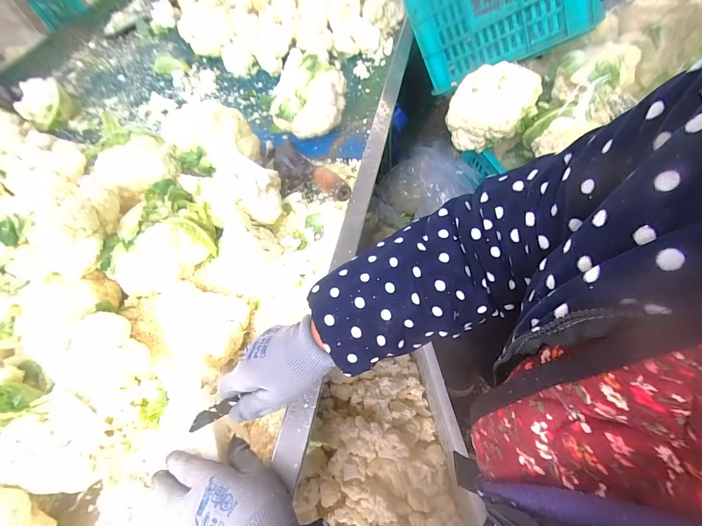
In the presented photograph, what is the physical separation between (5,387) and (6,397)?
0.050ft

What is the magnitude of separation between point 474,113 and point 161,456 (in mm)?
774

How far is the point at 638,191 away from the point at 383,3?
1032mm

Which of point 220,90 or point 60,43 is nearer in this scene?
point 220,90

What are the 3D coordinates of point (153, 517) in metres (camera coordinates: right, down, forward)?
(-0.222, 0.287, 0.364)

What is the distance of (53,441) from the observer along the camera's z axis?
1.155ft

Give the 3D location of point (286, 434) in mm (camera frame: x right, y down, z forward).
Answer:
(-66, 177, 331)

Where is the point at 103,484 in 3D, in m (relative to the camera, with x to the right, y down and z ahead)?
(-0.290, 0.261, 0.379)

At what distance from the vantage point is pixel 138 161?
0.513 m

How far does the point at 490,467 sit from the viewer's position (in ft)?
0.709

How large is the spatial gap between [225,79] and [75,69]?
0.462 meters

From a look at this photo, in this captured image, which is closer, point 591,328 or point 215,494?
point 591,328

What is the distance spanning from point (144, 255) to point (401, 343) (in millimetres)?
358

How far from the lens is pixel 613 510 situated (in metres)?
0.138

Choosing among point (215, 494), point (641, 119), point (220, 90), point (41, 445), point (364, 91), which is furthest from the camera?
point (220, 90)

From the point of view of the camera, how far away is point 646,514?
0.129 metres

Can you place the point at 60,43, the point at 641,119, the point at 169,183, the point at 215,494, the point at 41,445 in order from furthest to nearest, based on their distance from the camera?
the point at 60,43 > the point at 169,183 > the point at 41,445 > the point at 215,494 > the point at 641,119

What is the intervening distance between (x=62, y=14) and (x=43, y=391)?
2.343 m

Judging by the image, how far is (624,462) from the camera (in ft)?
0.493

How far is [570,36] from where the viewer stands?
2.096 ft

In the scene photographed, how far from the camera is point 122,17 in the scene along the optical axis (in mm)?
1122

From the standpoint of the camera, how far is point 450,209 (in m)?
0.304
